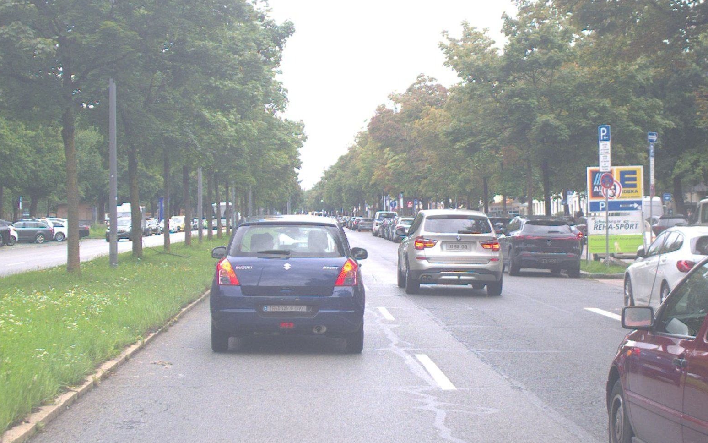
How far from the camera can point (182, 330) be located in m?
19.9

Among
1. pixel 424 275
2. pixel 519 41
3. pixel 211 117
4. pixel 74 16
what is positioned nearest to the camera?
pixel 74 16

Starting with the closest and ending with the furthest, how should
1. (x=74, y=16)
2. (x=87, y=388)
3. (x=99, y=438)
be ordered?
(x=99, y=438), (x=87, y=388), (x=74, y=16)

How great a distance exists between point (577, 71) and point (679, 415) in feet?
153

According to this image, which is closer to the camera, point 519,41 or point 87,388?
point 87,388

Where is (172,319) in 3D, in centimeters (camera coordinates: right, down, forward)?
(-231, 124, 1991)

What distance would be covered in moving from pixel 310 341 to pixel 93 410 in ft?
16.7

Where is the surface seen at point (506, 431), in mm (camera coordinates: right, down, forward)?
(1087, 1483, 11151)

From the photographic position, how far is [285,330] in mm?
16000

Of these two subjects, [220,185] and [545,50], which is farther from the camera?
[220,185]

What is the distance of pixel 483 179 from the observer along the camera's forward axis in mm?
77494

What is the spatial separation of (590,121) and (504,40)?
4.39 meters

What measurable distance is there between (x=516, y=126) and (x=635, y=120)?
965cm

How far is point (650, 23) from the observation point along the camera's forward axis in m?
31.7

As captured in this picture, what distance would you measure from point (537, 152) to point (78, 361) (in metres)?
41.0

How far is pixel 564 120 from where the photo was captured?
47883 mm

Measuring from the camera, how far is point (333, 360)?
53.3 feet

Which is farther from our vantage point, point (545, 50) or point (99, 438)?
point (545, 50)

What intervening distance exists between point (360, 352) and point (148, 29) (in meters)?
15.7

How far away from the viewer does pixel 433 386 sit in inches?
541

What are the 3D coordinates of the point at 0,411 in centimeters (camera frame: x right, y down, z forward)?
(-215, 115, 951)

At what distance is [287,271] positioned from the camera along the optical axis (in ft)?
52.8

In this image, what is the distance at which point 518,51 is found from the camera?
48619 millimetres
